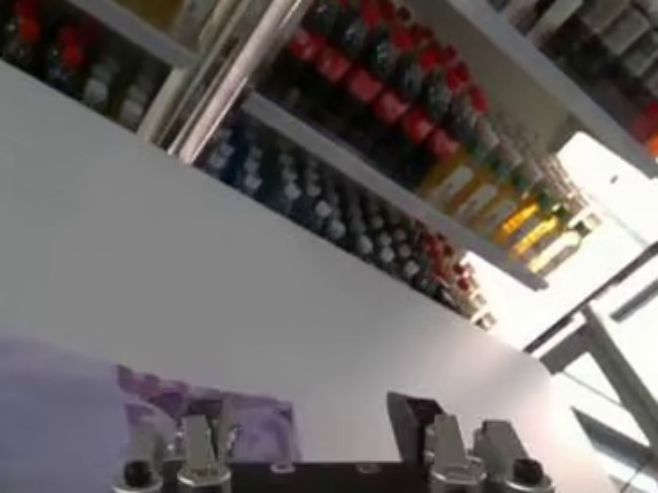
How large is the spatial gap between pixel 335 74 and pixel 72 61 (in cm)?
46.1

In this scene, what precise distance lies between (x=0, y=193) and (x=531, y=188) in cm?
114.9

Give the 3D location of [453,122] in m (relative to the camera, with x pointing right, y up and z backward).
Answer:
(0.240, 0.242, -1.189)

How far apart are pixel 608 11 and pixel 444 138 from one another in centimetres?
36.7

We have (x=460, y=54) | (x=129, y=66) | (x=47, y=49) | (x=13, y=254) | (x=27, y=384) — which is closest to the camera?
(x=27, y=384)

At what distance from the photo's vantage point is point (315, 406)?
1.415ft

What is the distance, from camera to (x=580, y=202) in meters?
1.348

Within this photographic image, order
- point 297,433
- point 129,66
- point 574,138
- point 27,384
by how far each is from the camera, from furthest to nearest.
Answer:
point 574,138 > point 129,66 > point 297,433 > point 27,384

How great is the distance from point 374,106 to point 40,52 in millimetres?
609

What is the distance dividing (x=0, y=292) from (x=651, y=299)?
9.042 feet

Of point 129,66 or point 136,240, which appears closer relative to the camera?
point 136,240

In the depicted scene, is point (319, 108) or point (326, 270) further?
point (319, 108)

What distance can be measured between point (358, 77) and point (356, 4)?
0.125 m

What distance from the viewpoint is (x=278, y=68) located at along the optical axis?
1.063m

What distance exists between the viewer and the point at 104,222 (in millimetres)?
415

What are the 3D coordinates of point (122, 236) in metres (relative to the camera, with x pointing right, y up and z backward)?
(-0.150, 0.007, -0.417)

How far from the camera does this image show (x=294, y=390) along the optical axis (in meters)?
0.428

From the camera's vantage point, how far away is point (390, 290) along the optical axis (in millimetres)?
658

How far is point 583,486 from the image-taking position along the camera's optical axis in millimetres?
642

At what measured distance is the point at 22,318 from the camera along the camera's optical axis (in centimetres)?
31.1

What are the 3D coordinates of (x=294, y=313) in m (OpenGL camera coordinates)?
(-0.030, -0.057, -0.499)

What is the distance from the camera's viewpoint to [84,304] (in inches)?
13.74
